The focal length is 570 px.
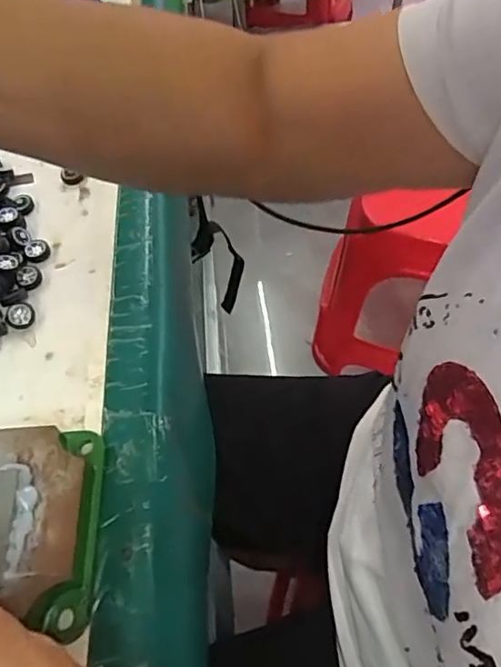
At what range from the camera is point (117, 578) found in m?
0.350

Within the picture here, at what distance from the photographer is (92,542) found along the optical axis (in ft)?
1.176

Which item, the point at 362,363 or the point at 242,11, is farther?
the point at 242,11

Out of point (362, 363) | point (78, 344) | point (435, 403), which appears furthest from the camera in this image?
point (362, 363)

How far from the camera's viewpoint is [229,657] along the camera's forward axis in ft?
1.810

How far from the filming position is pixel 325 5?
1.752 meters

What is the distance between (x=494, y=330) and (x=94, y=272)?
325mm

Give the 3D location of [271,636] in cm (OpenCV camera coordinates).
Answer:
(2.0, 28.1, 56.8)

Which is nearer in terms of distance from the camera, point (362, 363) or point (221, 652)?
point (221, 652)

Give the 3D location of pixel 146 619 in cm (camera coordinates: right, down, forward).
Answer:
(-5.9, 16.1, 34.7)

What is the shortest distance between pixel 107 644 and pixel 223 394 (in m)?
0.294

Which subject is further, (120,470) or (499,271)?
(120,470)

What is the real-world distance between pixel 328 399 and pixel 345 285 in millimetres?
620

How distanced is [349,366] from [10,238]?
0.878 metres

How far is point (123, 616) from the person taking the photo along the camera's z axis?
0.342 metres

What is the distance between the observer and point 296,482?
1.981ft

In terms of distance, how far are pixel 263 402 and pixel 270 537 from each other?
14.0 cm

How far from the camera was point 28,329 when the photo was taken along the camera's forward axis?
43.5 cm

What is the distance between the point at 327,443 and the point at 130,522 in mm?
283

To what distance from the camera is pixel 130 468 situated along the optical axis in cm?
38.3

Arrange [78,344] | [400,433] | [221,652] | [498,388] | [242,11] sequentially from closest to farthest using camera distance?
[498,388] → [400,433] → [78,344] → [221,652] → [242,11]

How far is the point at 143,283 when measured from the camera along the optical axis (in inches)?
18.17

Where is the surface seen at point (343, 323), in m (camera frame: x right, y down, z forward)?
(0.198, -0.023, 1.223)
